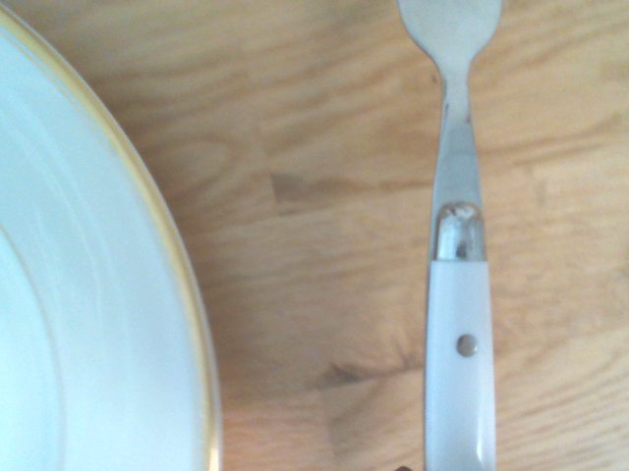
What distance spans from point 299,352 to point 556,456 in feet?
0.281

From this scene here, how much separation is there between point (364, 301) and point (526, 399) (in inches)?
2.30

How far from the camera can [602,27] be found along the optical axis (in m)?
0.185

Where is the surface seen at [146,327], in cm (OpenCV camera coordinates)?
(-4.5, 2.6, 16.1)

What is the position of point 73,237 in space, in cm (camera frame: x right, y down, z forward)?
(-6.6, 0.2, 16.4)

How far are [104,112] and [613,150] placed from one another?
0.496ft

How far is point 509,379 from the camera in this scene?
186mm

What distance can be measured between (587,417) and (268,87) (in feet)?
0.465

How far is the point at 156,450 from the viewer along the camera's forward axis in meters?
0.161

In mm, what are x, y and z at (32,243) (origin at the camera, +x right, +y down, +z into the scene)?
(-78, 4, 165)

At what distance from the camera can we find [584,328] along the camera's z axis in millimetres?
186

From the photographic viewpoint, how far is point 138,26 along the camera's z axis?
0.183 metres

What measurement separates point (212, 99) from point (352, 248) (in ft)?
0.208

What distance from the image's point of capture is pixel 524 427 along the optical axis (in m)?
0.186

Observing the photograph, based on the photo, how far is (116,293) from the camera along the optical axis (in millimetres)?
162

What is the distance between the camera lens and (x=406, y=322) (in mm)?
187

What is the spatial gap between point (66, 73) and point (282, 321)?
94mm

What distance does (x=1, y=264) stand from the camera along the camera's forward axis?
167 mm
